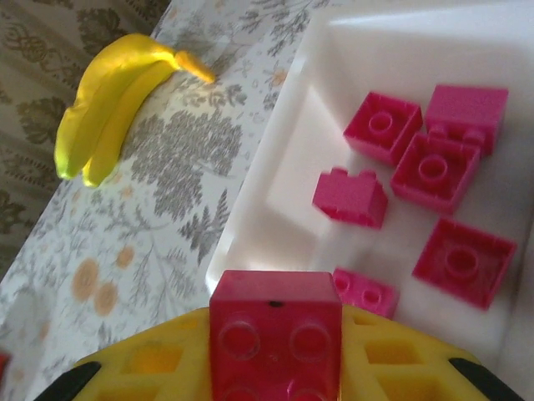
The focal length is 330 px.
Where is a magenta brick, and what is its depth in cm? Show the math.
Pixel: (464, 261)
Edges: (449, 292), (479, 229)
Size in pixels = sqrt((479 - 449)^2 + (292 - 229)^2) = 70 px
Real size ≈ 3.0 cm
Depth = focal length * real size / size in pixels = 330 * 3.0 / 70 = 14.1 cm
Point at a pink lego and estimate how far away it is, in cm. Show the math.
Pixel: (275, 321)
Edges: (210, 335), (340, 335)
Size in pixels = 340 - 210 = 130 px
Real size ≈ 3.0 cm
Depth = focal length * real size / size in pixels = 330 * 3.0 / 130 = 7.6 cm
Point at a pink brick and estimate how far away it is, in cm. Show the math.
Pixel: (436, 169)
Edges: (421, 205), (447, 140)
Size in pixels = sqrt((447 - 421)^2 + (205 - 140)^2) = 70 px
Real size ≈ 3.4 cm
Depth = focal length * real size / size in pixels = 330 * 3.4 / 70 = 16.0 cm
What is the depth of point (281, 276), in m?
0.089
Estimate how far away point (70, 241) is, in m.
0.342
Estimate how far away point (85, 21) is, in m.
0.421
